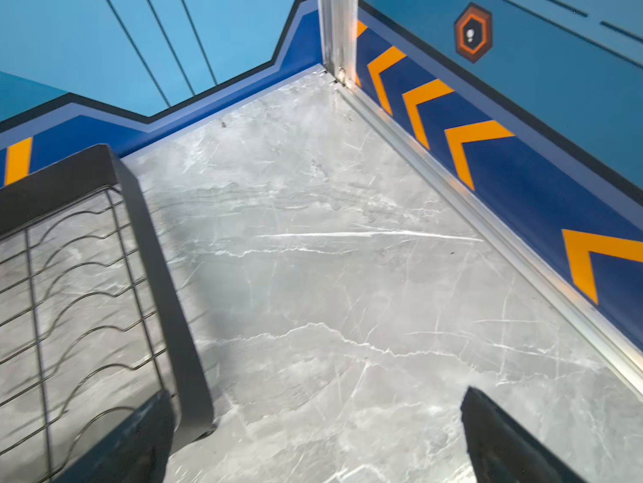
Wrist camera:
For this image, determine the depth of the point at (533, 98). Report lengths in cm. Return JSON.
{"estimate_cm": 26.2}
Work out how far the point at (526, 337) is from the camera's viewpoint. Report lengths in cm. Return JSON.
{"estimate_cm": 25.2}
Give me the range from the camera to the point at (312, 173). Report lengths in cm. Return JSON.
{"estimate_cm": 35.2}
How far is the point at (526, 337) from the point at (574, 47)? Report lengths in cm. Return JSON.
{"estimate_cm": 21.6}
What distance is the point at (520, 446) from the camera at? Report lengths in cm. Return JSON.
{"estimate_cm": 7.1}
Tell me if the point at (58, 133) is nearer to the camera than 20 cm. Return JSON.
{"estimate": false}
